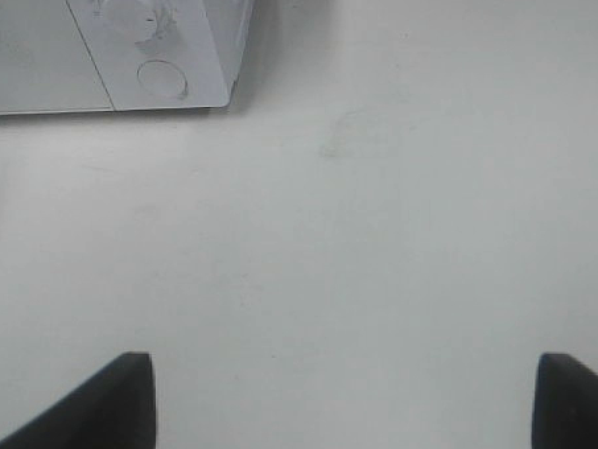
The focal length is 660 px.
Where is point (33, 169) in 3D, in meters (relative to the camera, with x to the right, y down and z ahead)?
(-0.205, -0.043, 0.533)

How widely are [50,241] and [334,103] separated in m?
0.240

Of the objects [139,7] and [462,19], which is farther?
[462,19]

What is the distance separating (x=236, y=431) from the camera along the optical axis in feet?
1.221

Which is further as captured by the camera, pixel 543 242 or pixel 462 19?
pixel 462 19

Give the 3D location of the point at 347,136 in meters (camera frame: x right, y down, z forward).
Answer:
(0.038, -0.069, 0.515)

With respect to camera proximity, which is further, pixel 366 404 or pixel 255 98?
pixel 255 98

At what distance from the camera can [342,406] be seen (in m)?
0.373

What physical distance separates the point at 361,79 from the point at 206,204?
177 mm

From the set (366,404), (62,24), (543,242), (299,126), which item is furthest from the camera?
(299,126)

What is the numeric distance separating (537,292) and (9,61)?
41.3cm

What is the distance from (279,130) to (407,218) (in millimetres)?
137

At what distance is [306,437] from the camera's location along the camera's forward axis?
1.194 feet

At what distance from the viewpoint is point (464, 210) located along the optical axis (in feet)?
1.489

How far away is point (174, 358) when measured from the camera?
0.407 metres

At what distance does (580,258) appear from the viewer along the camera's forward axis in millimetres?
417

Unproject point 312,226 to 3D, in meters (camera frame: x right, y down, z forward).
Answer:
(0.009, 0.001, 0.460)

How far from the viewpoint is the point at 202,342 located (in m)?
0.412

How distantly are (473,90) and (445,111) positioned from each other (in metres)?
0.035

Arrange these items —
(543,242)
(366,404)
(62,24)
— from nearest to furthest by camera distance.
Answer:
(366,404) → (543,242) → (62,24)

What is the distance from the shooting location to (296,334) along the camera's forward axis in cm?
40.7

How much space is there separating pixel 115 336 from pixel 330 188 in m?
0.178

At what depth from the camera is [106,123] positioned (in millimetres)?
561
